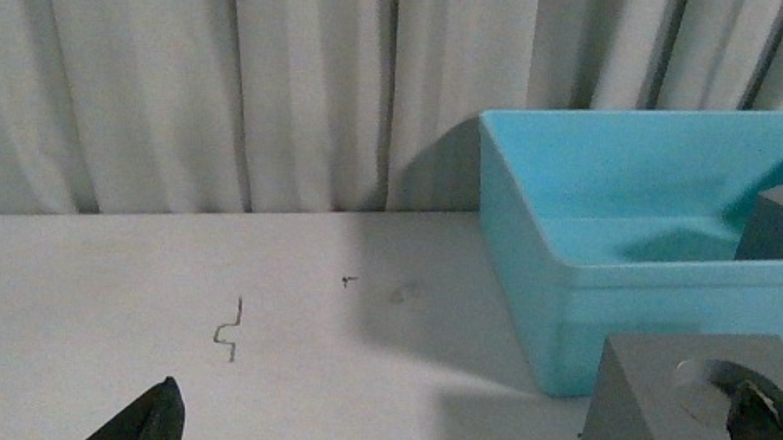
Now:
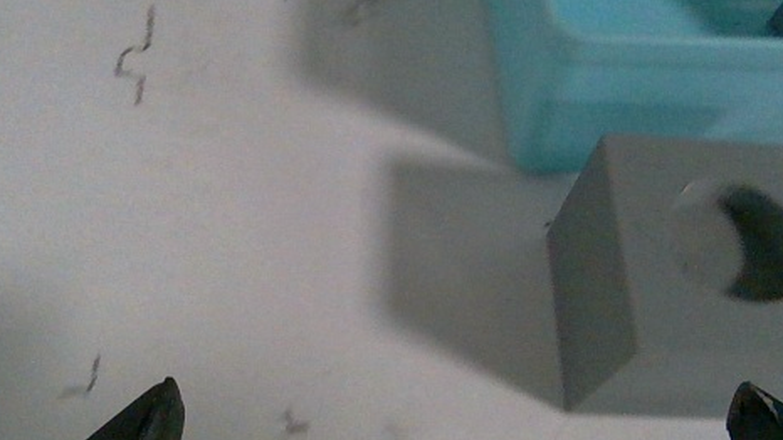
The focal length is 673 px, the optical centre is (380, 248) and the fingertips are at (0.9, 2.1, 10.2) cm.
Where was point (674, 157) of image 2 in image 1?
[666, 344]
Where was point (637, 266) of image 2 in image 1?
[655, 417]
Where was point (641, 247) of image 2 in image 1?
[655, 405]
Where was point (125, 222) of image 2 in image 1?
out of view
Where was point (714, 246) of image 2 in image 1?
[716, 411]
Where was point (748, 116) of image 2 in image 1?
[720, 326]
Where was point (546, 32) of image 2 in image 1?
[551, 269]
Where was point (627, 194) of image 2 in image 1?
[635, 370]
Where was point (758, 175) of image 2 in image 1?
[735, 354]
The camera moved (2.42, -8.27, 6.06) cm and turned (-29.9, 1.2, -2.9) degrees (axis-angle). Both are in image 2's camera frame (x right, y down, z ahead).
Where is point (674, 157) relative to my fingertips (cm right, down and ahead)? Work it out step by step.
Match in image 1: (666, 344)
Lens distortion: small
Without the rotation = (666, 344) rotated by (29.9, -1.2, 2.9) degrees = (670, -4)
Parallax in y = -4 - 157 = -161 px
Pixels from centre = -4 - 248 = -252 px
Depth = (focal length * move down - pixels from centre * move ahead) / parallax = (673 * (-8.27) - (-252) * 6.06) / (-161) = (-5565.71 - (-1527.12)) / (-161) = -4038.59 / (-161) = 25.1 cm
Right of the camera = (x - centre x) * depth / focal length = (674 - 380) * 25.1 / 673 = 11.0 cm
Down from the camera = (y - centre y) * depth / focal length = (157 - 248) * 25.1 / 673 = -3.4 cm
Offset = (right, down, depth) - fingertips = (11.0, -3.4, 25.1) - (0.9, 2.1, 10.2) = (10.1, -5.5, 14.9) cm
Between the fingers? no
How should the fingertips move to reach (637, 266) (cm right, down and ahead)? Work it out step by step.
Match in image 1: (655, 417)
Lens distortion: small
Without the rotation = (655, 417) rotated by (29.9, -1.2, 2.9) degrees = (639, 71)
Parallax in y = 71 - 266 = -195 px
Pixels from centre = 71 - 248 = -177 px
Depth = (focal length * move down - pixels from centre * move ahead) / parallax = (673 * (-8.27) - (-177) * 6.06) / (-195) = (-5565.71 - (-1072.62)) / (-195) = -4493.09 / (-195) = 23.0 cm
Right of the camera = (x - centre x) * depth / focal length = (637 - 380) * 23.0 / 673 = 8.8 cm
Down from the camera = (y - centre y) * depth / focal length = (266 - 248) * 23.0 / 673 = 0.6 cm
Offset = (right, down, depth) - fingertips = (8.8, 0.6, 23.0) - (0.9, 2.1, 10.2) = (7.9, -1.5, 12.8) cm
Between the fingers? no
